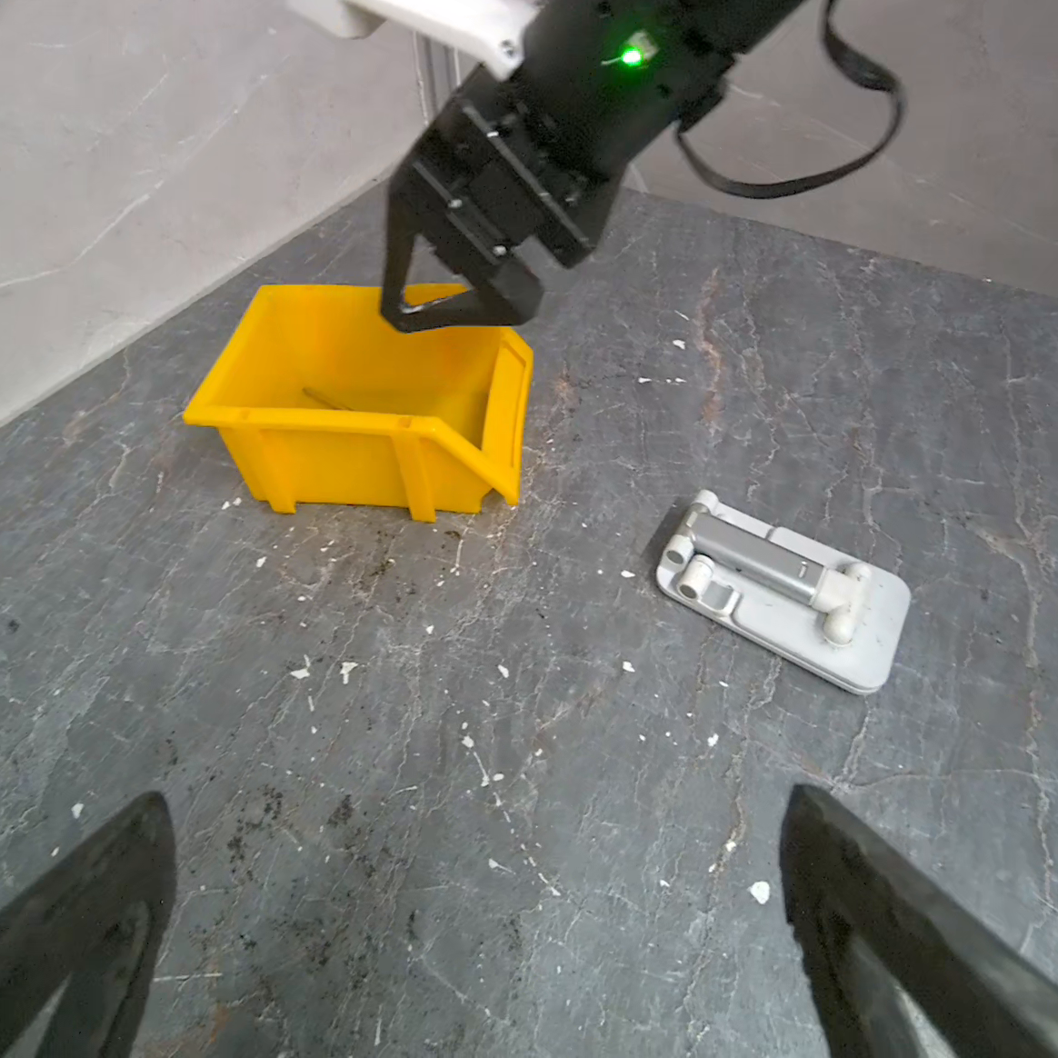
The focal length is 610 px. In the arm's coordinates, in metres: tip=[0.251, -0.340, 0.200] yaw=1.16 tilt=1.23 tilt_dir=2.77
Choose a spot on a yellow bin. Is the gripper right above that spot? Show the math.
Yellow bin: pixel (434, 438)
Spot straight below the gripper: (532, 993)
Gap right in the image ~ -0.031 m
Gap up in the image ~ 0.201 m
Image right, in the arm's axes = (cos(yaw), sin(yaw)) = (cos(1.16), sin(1.16)) = (0.399, 0.917)
Image up, in the arm's axes = (-sin(yaw), cos(yaw)) = (-0.917, 0.399)
Move = gap right * image right + gap up * image up = -0.031 * (0.399, 0.917) + 0.201 * (-0.917, 0.399) = (-0.197, 0.052) m
Goal = tip + move = (0.251, -0.340) + (-0.197, 0.052) = (0.054, -0.288) m
Length of the move = sqrt((-0.197)**2 + 0.052**2) = 0.204 m
Lined up (within 0.02 m)? 0.204 >= 0.02, so no
